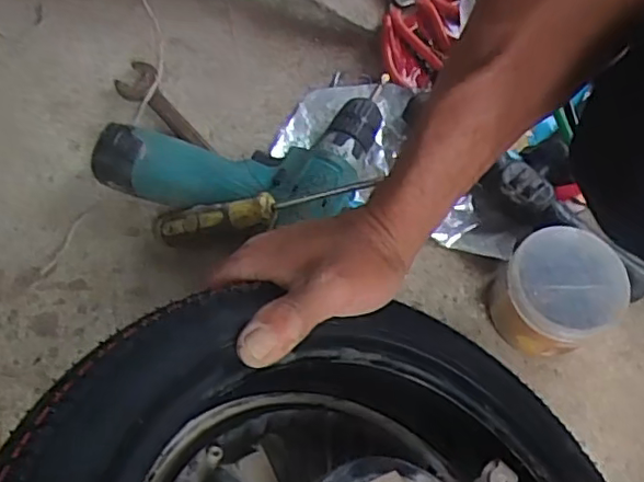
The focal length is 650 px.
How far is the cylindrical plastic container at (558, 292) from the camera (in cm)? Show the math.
Opposite edges: (487, 292), (630, 292)
True size across the view ≈ 10.8 cm
Size in pixels = 630 - 487 = 143 px
Distance from the camera = focal length * true size / size in pixels = 650 * 10.8 / 143 = 49.1 cm
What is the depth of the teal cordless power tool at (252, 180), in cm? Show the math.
Opposite edges: (91, 169), (384, 121)
True size across the view ≈ 24.5 cm
Size in pixels = sqrt((384 - 91)^2 + (169 - 121)^2) = 297 px
Distance from the camera = focal length * true size / size in pixels = 650 * 24.5 / 297 = 53.6 cm
